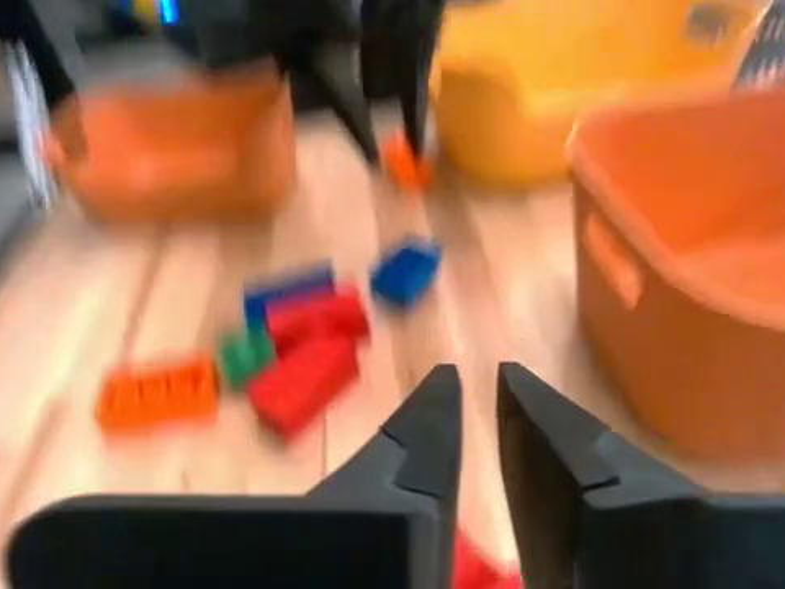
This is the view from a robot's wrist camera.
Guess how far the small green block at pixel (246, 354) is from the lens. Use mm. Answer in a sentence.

In camera coordinates, the small green block at pixel (246, 354) has a depth of 323 mm.

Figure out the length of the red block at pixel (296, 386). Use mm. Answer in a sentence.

At full length, the red block at pixel (296, 386) measures close to 65 mm.

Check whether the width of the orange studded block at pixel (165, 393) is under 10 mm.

nope

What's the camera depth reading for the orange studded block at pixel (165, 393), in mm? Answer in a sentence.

The depth at the orange studded block at pixel (165, 393) is 303 mm.

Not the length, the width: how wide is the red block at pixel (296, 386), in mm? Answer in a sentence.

The physical width of the red block at pixel (296, 386) comes out to 35 mm.

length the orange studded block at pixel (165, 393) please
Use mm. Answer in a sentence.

Lengthwise, the orange studded block at pixel (165, 393) comes in at around 66 mm.

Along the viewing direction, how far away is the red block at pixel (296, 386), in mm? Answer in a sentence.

Relative to the camera, the red block at pixel (296, 386) sits at a depth of 287 mm.

